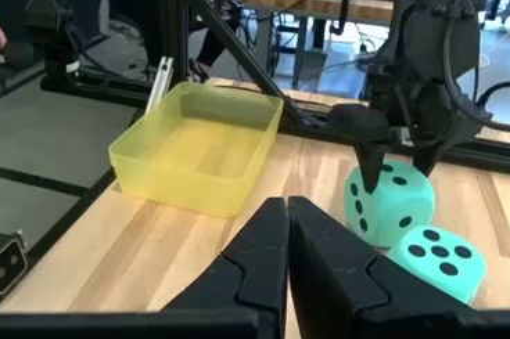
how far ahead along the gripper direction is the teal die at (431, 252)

27.7 centimeters

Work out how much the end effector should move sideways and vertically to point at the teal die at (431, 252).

right 16.3 centimeters / down 19.4 centimeters

